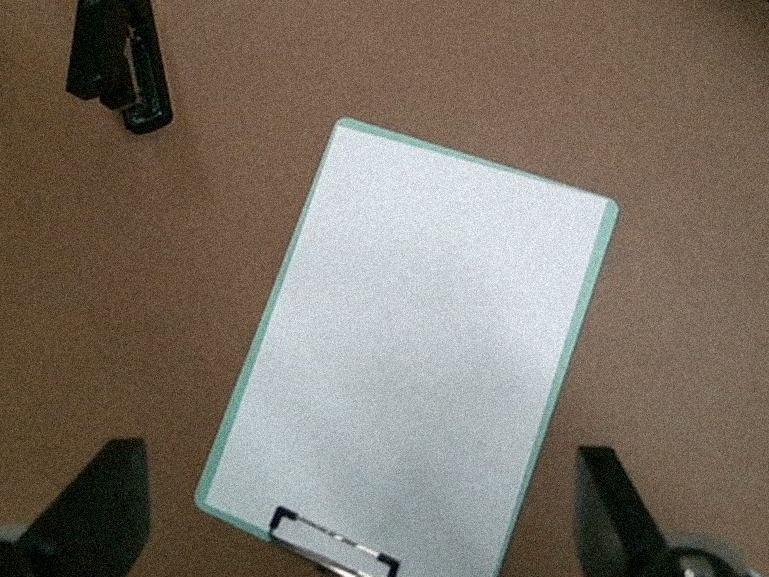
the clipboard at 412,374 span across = 22.2cm
